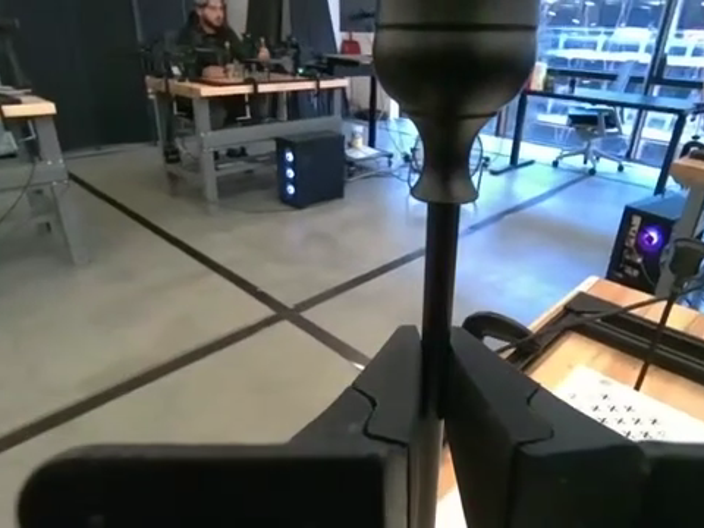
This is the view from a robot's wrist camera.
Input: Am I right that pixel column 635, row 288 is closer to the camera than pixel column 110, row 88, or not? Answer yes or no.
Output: yes
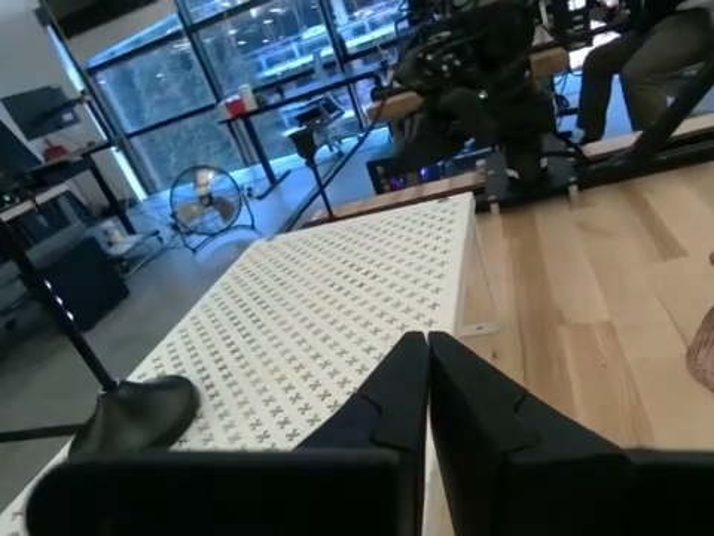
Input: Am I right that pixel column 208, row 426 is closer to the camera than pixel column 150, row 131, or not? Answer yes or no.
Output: yes
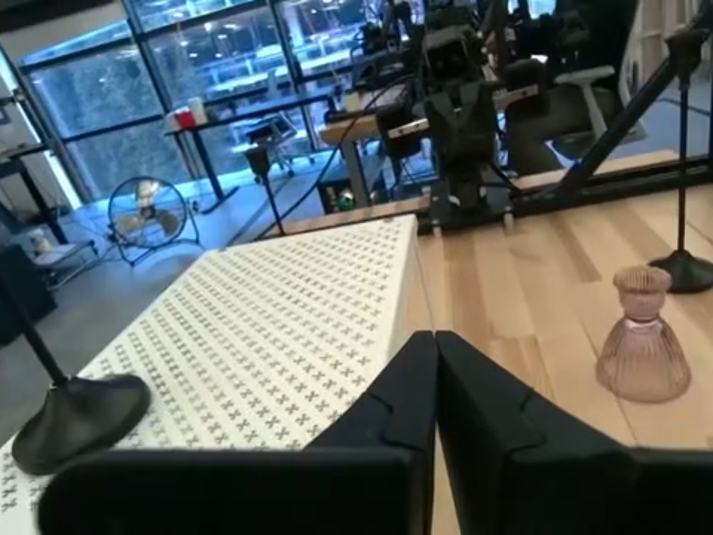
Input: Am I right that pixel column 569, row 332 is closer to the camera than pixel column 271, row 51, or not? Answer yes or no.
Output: yes
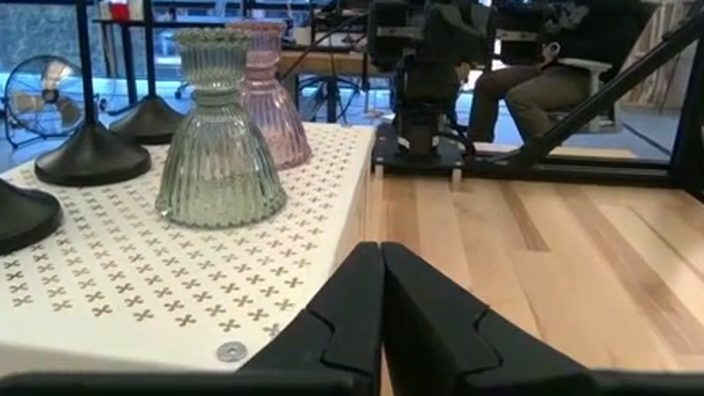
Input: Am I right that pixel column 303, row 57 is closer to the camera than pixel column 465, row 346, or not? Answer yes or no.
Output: no
